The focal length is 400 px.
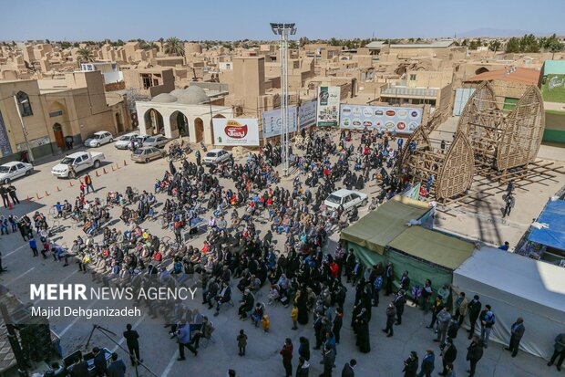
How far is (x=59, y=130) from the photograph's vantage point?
31938 mm

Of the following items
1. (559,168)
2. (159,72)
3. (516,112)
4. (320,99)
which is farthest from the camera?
(159,72)

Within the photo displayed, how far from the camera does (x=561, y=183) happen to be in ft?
78.0

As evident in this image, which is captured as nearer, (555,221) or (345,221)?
(555,221)

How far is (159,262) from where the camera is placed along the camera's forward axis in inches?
587

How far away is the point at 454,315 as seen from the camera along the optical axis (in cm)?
1120

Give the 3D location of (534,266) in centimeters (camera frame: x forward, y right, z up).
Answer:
(1195, 746, -229)

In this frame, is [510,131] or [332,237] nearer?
[332,237]

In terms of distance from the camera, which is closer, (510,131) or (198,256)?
(198,256)

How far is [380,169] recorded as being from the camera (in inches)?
1024

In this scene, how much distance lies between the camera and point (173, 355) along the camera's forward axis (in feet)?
35.6

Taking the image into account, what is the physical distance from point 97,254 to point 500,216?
59.3 ft

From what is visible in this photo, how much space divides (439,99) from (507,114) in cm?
1459

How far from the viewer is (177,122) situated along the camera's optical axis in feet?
115

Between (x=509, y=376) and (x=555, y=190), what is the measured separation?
1668 cm

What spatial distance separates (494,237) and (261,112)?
1910 cm

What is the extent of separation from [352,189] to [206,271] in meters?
11.2

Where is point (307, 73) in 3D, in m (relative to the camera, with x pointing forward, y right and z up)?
(47.84, 2.97, 13.60)

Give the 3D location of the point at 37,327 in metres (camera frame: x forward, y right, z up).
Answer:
(9.54, -5.78, -3.27)

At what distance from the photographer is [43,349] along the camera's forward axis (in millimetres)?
9820

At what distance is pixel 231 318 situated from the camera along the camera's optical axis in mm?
12266

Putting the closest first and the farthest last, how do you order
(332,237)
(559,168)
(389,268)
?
(389,268)
(332,237)
(559,168)

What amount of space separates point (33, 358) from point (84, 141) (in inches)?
1068
